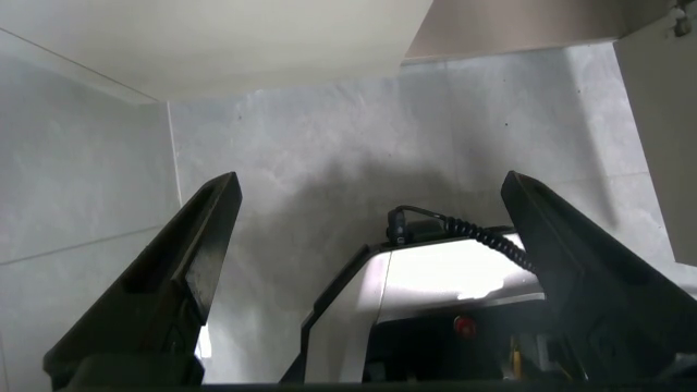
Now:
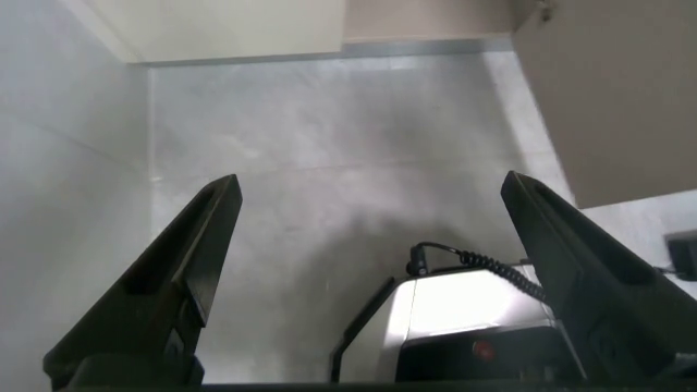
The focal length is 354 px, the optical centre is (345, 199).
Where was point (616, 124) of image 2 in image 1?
out of view
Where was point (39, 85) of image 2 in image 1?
[46, 199]
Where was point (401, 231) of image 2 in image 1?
hidden
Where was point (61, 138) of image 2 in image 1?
[83, 245]
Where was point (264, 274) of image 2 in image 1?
hidden
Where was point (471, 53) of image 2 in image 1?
[551, 51]
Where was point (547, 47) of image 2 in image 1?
[673, 71]
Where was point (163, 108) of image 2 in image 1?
[185, 139]
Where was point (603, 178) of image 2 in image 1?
out of view
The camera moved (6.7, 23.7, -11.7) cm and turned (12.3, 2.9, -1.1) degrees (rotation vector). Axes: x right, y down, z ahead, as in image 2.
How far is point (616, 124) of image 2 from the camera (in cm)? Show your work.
In image 1: out of view, so can't triangulate
Depth by eye ~ 58.4 cm
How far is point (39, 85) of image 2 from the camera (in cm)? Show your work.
In image 1: (46, 199)
Lens distortion: small
Without the rotation = (46, 199) rotated by (-12.3, -2.9, 1.1) degrees = (6, 272)
Parallax in y = 272 - 85 = 187 px
Pixels from centre = 272 - 199 = 73 px
Depth = (focal length * move down - pixels from centre * move ahead) / parallax = (354 * 23.7 - 73 * (-11.7)) / 187 = (8389.8 - (-854.1)) / 187 = 9243.9 / 187 = 49.4 cm
